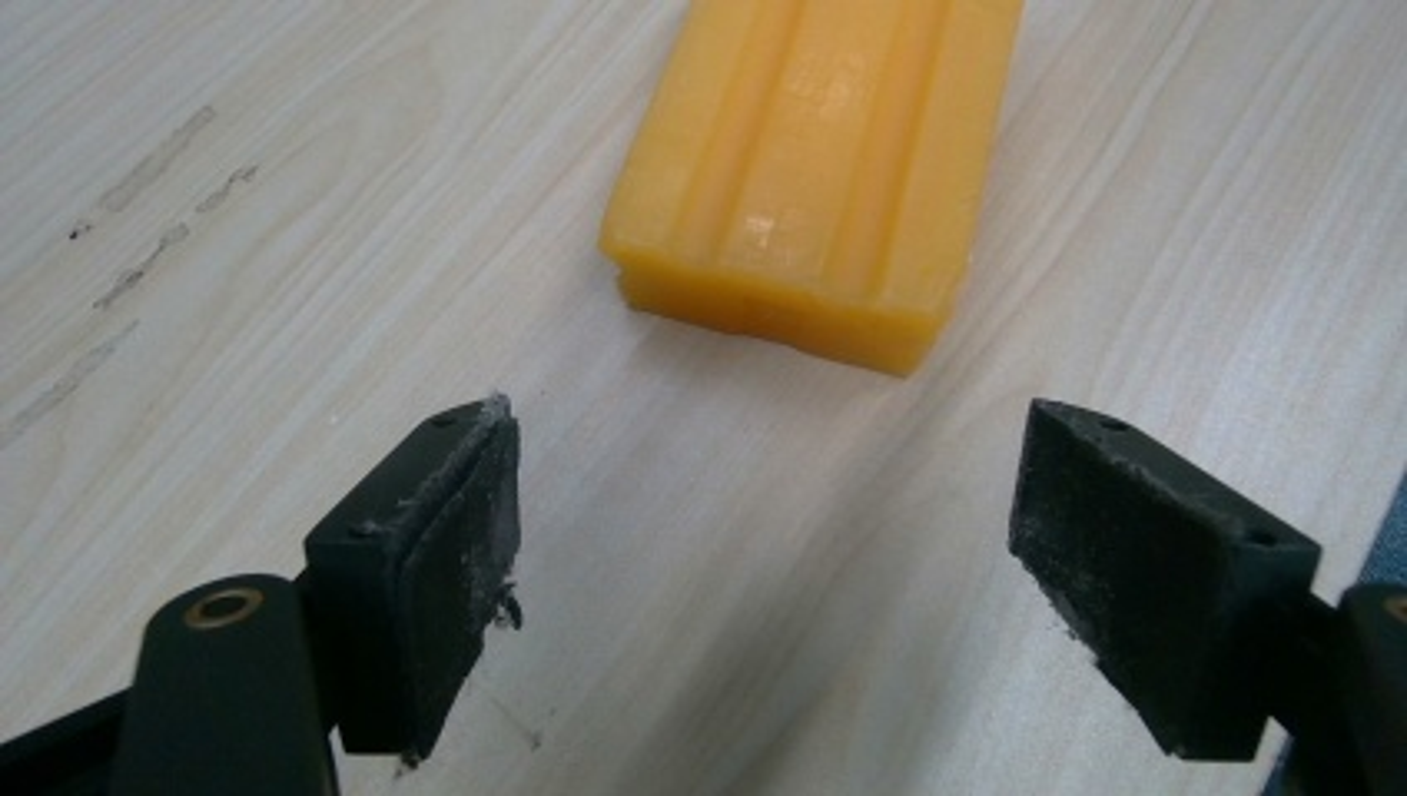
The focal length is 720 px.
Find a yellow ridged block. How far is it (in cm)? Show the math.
Position in the image: (788, 227)
Endpoints: (649, 110), (980, 193)
Size in pixels = √((980 − 649)² + (193 − 110)²) = 341 px
Real size ≈ 6.8 cm
Distance = focal length × real size / size in pixels = 720 × 6.8 / 341 = 14.4 cm
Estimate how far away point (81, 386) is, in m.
0.17
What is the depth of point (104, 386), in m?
0.17
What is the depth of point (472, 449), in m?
0.08
